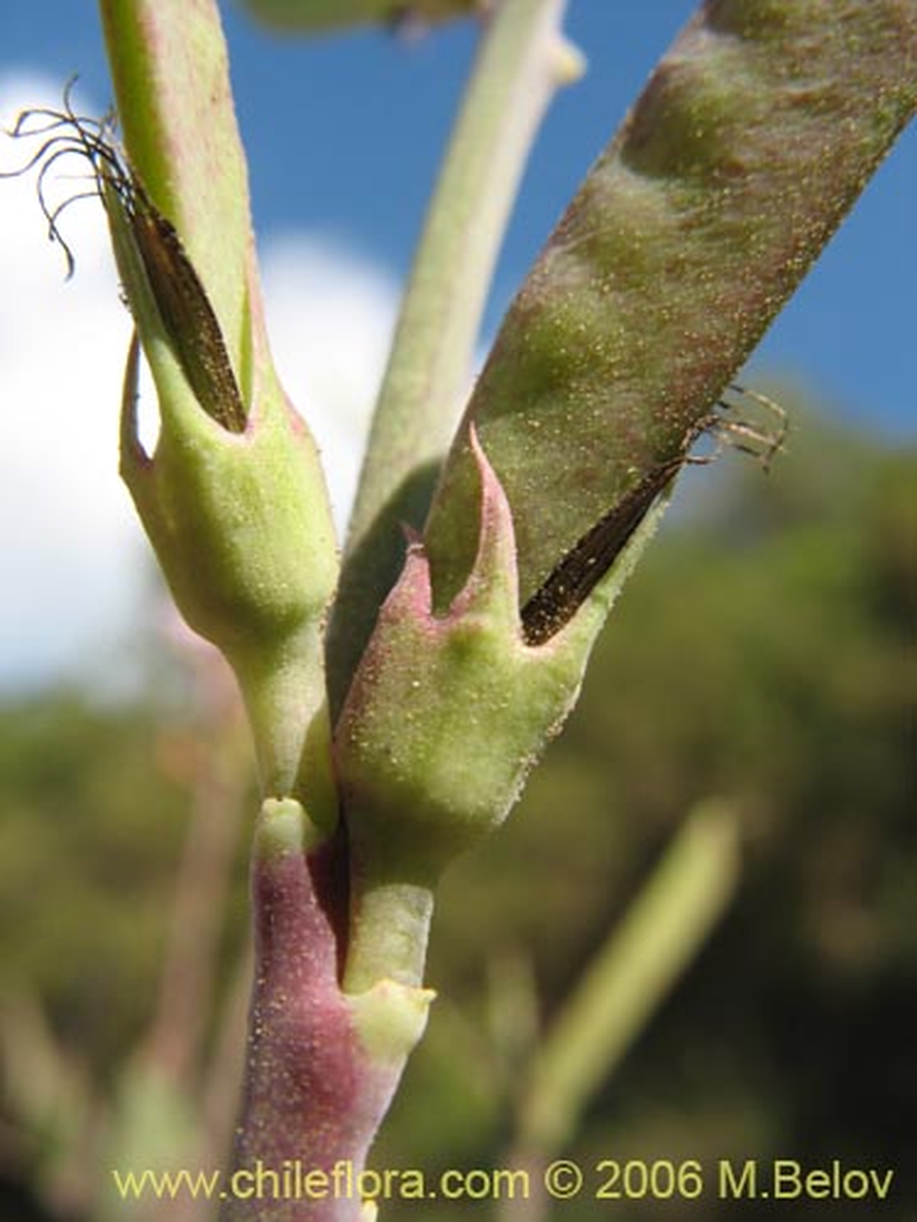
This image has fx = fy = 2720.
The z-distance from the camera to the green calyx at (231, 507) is 2in.
